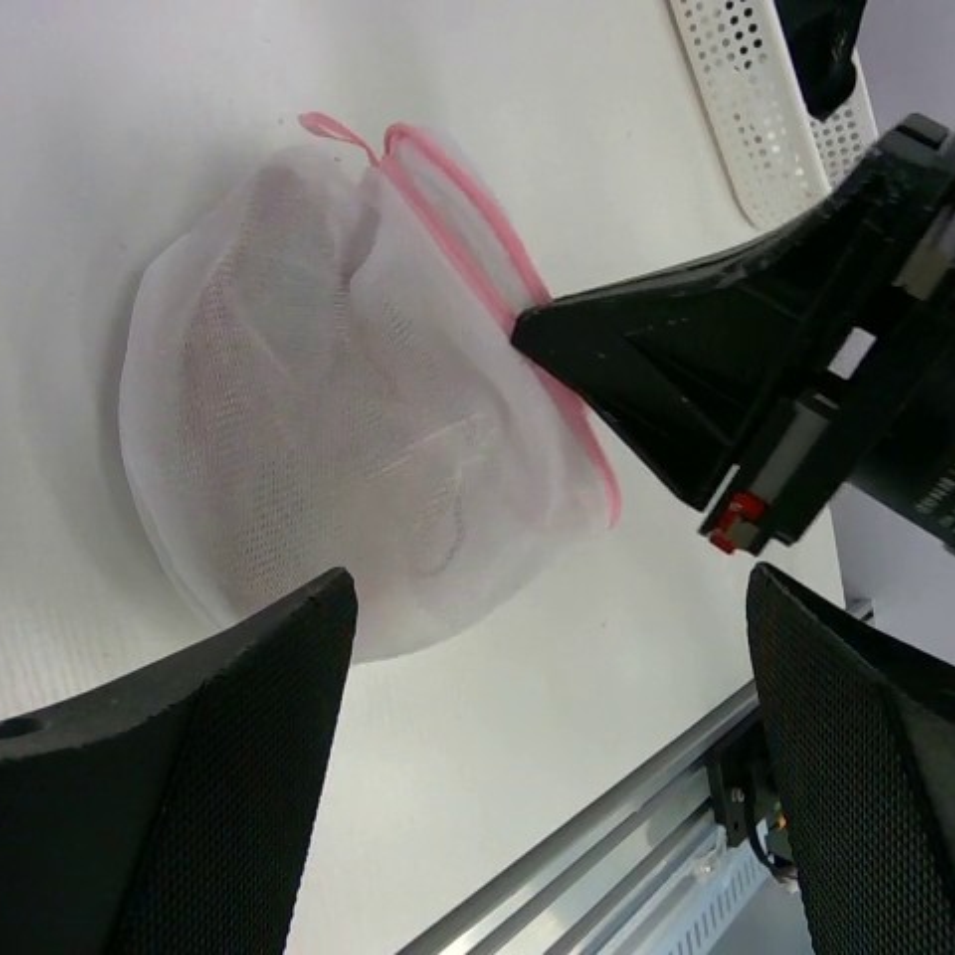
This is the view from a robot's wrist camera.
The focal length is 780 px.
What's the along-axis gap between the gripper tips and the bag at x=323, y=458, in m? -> I'd say 0.086 metres.
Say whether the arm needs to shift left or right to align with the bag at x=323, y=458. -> Left!
